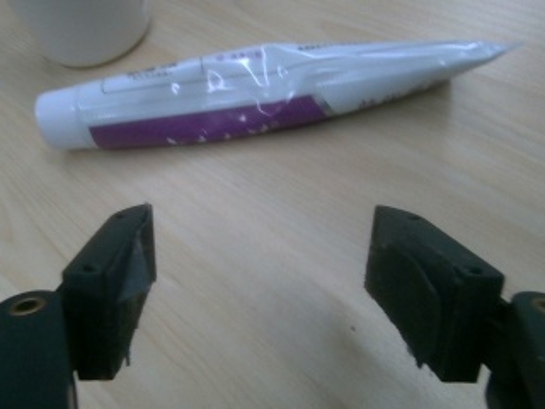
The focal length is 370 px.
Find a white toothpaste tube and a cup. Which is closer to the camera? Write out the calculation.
White toothpaste tube: at (261, 89), depth ~ 16.0 cm
Cup: at (86, 31), depth ~ 19.2 cm
Comparison: 16.0 < 19.2
Closer to the camera: white toothpaste tube
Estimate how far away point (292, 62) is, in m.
0.16
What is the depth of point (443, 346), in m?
0.07
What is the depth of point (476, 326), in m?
0.07
